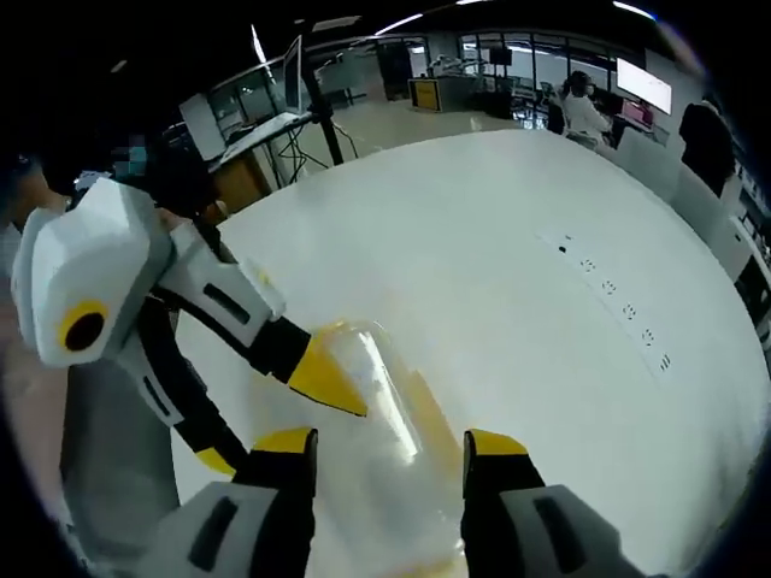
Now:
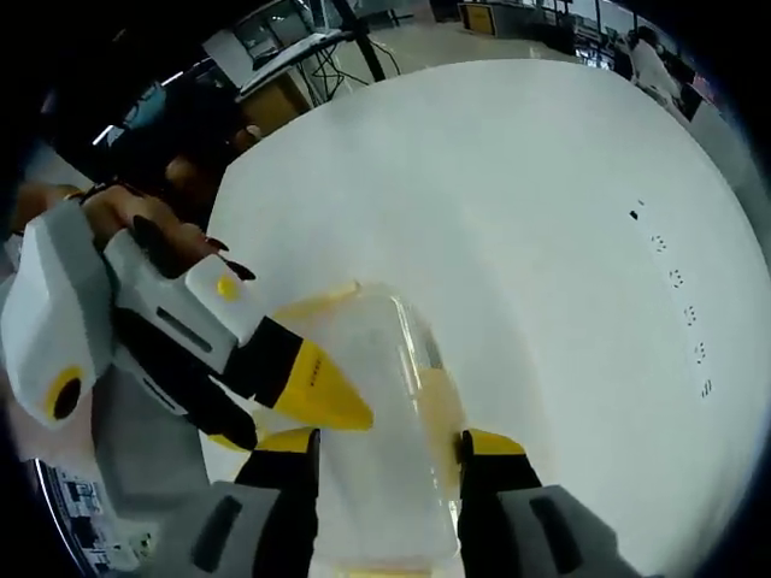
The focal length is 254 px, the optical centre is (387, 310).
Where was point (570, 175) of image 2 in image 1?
[504, 221]
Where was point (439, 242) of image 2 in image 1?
[402, 287]
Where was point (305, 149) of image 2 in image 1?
[279, 221]
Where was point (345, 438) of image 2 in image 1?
[337, 461]
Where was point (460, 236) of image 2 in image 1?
[419, 281]
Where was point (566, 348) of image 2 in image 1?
[522, 349]
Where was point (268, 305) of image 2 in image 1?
hidden
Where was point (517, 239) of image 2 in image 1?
[465, 276]
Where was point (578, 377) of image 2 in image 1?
[539, 368]
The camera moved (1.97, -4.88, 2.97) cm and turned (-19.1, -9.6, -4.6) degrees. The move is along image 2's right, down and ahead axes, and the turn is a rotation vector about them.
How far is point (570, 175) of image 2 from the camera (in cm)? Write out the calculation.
In image 1: (504, 221)
Lens distortion: too large to triangulate
Estimated depth ≈ 19.5 cm
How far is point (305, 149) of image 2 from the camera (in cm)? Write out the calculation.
In image 1: (279, 221)
Lens distortion: too large to triangulate
Estimated depth ≈ 33.9 cm
